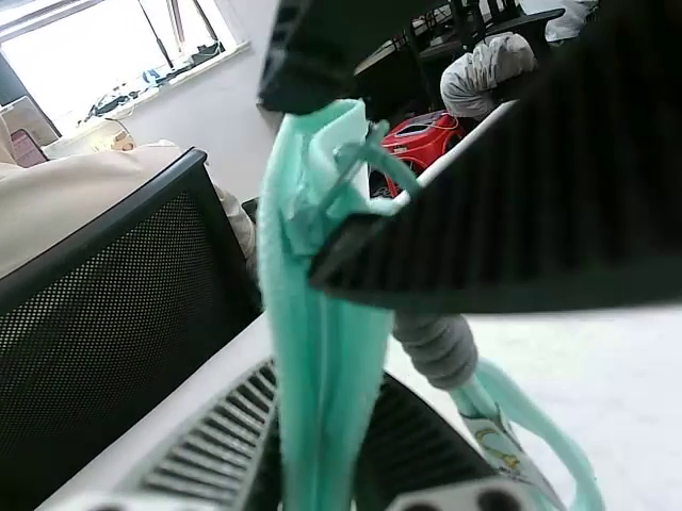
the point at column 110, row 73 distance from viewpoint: 216 centimeters
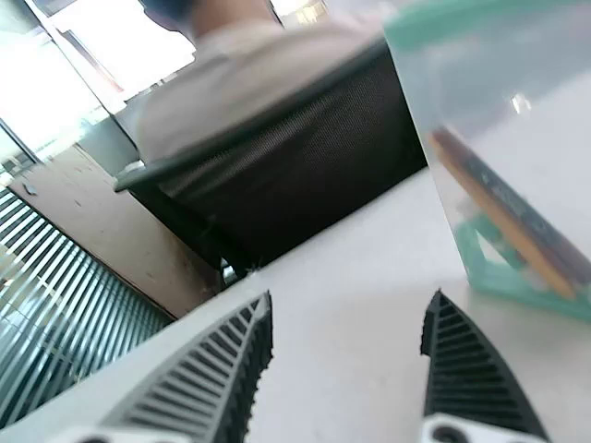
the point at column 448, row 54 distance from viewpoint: 21 centimeters
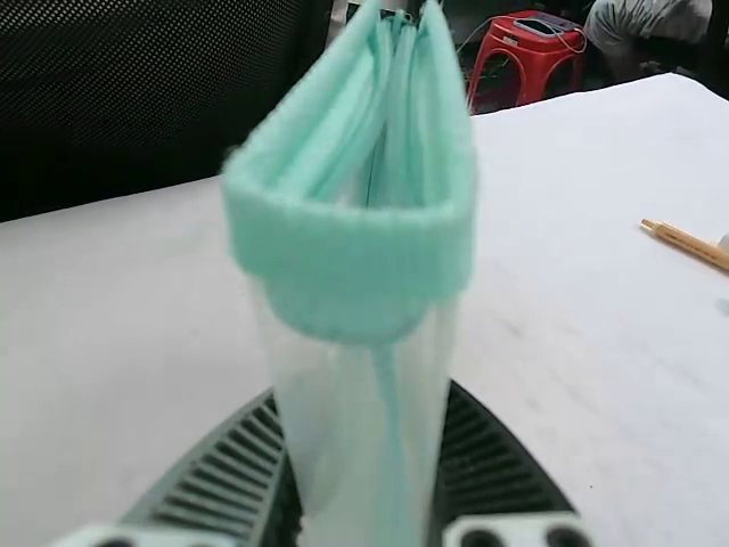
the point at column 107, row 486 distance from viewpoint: 26 centimeters
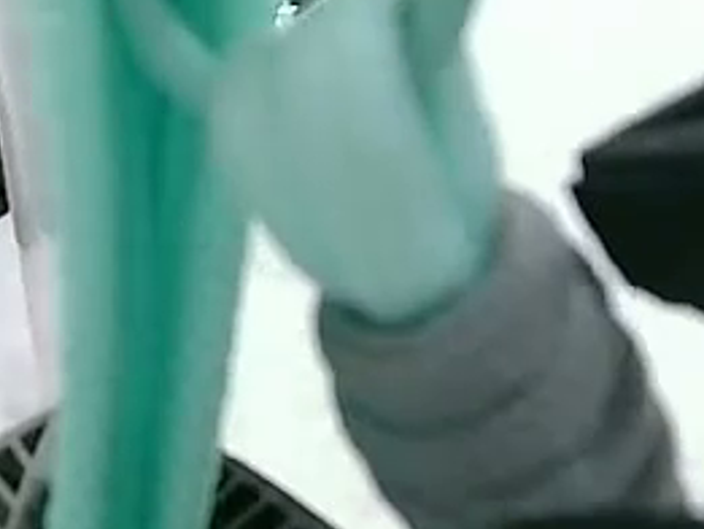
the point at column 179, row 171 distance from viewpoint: 8 centimeters
